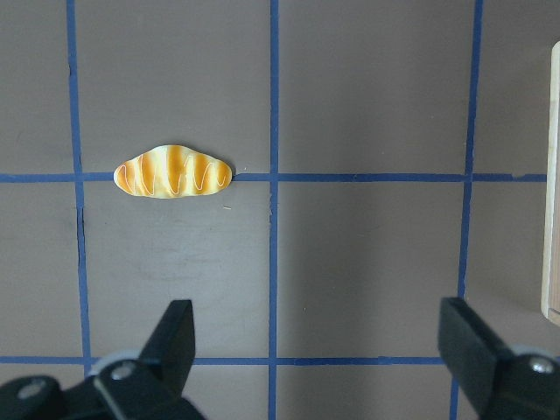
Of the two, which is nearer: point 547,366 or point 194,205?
point 547,366

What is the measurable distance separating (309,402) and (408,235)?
9.58 inches

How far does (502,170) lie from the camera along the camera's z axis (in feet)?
1.60

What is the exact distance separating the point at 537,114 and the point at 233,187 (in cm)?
37.4

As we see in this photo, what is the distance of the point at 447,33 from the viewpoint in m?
0.47

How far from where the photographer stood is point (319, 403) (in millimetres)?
513

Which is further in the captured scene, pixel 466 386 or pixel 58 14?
pixel 58 14

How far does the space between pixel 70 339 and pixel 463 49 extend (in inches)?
23.20

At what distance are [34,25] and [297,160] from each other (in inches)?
13.52

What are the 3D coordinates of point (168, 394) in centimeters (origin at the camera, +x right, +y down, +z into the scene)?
(-2.4, 3.8, 8.5)

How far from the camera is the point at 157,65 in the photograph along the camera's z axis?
1.552 feet

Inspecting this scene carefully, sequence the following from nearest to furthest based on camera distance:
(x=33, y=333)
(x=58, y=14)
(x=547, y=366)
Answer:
(x=547, y=366), (x=58, y=14), (x=33, y=333)

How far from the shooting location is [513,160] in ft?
1.60

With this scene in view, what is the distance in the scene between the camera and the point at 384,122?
482 mm

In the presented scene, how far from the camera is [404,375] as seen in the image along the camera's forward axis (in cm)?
51.1

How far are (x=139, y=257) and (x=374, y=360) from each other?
0.32 m

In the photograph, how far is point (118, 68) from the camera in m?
0.47

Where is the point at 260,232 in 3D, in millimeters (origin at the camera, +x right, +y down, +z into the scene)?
(-27, 25, 493)

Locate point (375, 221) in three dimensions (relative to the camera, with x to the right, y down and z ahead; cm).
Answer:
(11.4, 1.2, 49.4)

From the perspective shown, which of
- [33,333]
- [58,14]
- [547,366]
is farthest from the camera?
[33,333]

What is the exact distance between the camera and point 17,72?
474mm

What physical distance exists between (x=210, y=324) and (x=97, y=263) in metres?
0.16

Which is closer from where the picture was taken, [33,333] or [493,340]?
[493,340]
